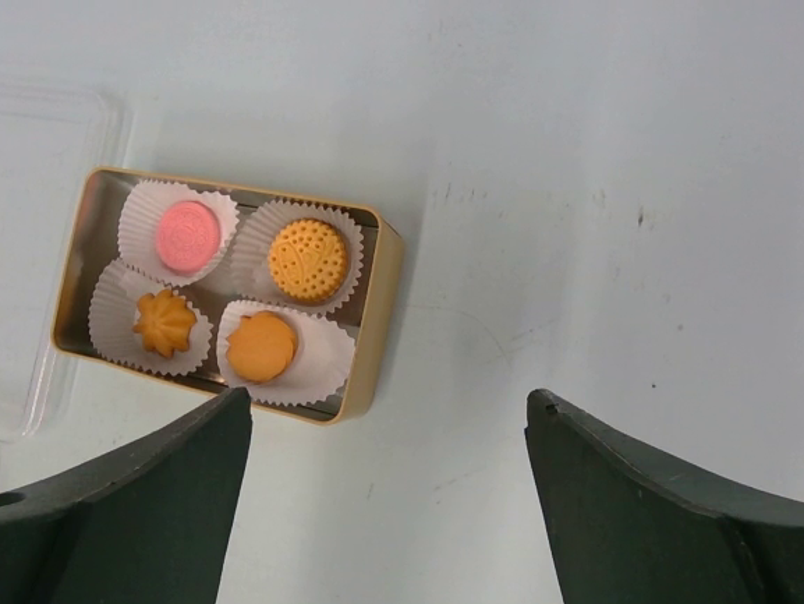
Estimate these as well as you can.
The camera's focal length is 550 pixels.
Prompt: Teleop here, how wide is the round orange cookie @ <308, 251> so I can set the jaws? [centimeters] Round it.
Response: The estimated width of the round orange cookie @ <308, 251> is 5cm.

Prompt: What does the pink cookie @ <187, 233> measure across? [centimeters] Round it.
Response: The estimated width of the pink cookie @ <187, 233> is 5cm.

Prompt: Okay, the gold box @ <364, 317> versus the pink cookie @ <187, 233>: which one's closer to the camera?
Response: Checking the gold box @ <364, 317> against the pink cookie @ <187, 233>, the one with less depth is the gold box.

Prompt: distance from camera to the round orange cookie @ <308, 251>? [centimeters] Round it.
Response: Seen from the camera, the round orange cookie @ <308, 251> lies at a depth of 32cm.

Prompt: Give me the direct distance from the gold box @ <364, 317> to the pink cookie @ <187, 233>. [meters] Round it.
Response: The gold box @ <364, 317> and the pink cookie @ <187, 233> sit about 0.14m from each other.

